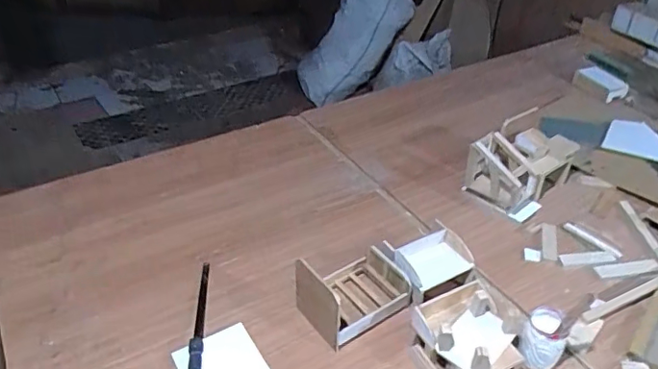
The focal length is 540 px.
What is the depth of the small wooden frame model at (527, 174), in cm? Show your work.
Edge pixels: (483, 137), (562, 184)
Physical span ≈ 20.8 cm
Span in pixels = √((562 - 483)² + (184 - 137)²) = 92 px
Depth = focal length · physical span / span in pixels = 540 · 20.8 / 92 = 122.1 cm
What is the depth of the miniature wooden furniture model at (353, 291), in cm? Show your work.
Edge pixels: (303, 315), (391, 260)
Physical span ≈ 17.7 cm
Span in pixels = √((391 - 303)² + (315 - 260)²) = 104 px
Depth = focal length · physical span / span in pixels = 540 · 17.7 / 104 = 91.9 cm
